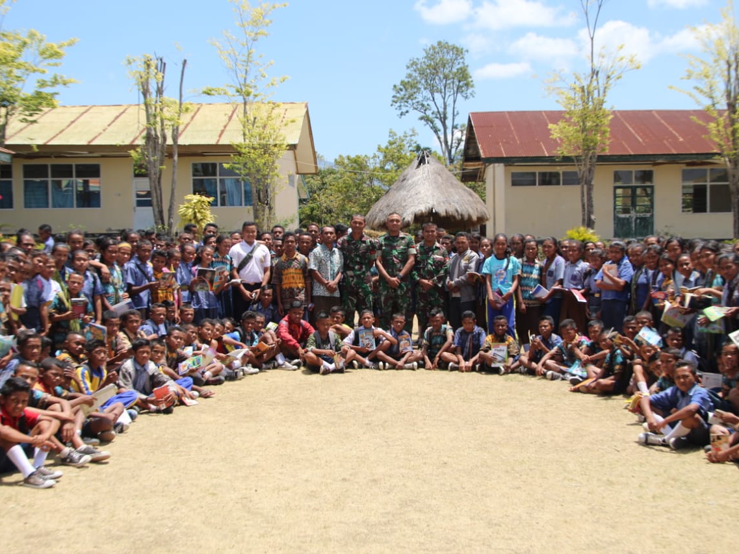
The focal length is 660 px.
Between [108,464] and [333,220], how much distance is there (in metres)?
24.8

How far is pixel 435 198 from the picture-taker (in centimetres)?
1409

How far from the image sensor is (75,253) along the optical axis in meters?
6.88

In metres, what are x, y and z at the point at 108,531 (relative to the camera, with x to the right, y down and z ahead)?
(-1.47, 1.44, 3.73)

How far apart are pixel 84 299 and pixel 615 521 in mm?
5362

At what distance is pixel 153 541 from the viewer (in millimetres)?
3583

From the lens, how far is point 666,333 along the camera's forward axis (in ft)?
21.7

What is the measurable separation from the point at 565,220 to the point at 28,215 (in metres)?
16.0

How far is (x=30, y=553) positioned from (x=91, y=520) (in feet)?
1.45

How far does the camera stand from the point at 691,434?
5.14 metres

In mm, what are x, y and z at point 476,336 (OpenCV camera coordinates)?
(1370, 755, 8416)

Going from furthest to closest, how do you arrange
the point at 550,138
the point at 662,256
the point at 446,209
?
1. the point at 550,138
2. the point at 446,209
3. the point at 662,256

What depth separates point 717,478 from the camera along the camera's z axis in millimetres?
4489

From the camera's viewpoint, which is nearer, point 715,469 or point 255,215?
point 715,469

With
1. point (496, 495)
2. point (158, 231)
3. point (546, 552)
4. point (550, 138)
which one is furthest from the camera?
point (550, 138)

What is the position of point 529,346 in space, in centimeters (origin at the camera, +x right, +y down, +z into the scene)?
(205, 89, 843)

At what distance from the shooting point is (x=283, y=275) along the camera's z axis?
349 inches

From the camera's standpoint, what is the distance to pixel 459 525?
12.4 ft

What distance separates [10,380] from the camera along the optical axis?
460cm

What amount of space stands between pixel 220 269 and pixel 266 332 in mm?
1025

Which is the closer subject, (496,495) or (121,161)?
(496,495)

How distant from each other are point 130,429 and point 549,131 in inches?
709
